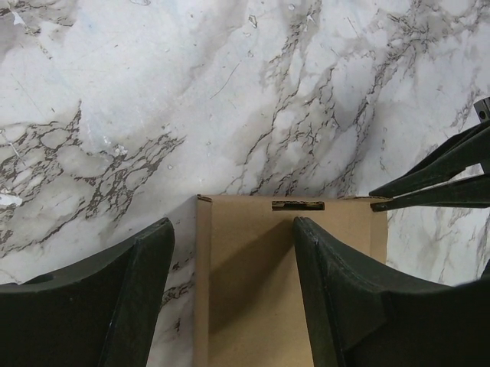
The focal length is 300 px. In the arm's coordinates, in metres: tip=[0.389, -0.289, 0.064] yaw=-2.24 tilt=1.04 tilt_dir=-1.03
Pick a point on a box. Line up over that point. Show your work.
Box: at (249, 311)
Where the gripper would land: (233, 224)
Gap right in the image ≈ 0.002 m
Gap up in the image ≈ -0.039 m
Image right, in the arm's axes = (cos(yaw), sin(yaw)) = (cos(-2.24), sin(-2.24)) = (-0.620, -0.784)
Image up, in the arm's axes = (-sin(yaw), cos(yaw)) = (0.784, -0.620)
Move = gap right · image right + gap up · image up = 0.002 · (-0.620, -0.784) + (-0.039) · (0.784, -0.620) = (-0.032, 0.023) m
New position = tip + move = (0.389, -0.289) + (-0.032, 0.023) = (0.357, -0.266) m
Distance to move = √((-0.032)² + 0.023²) = 0.039 m
Lined up before moving (within 0.02 m)? 0.039 ≥ 0.02, so no
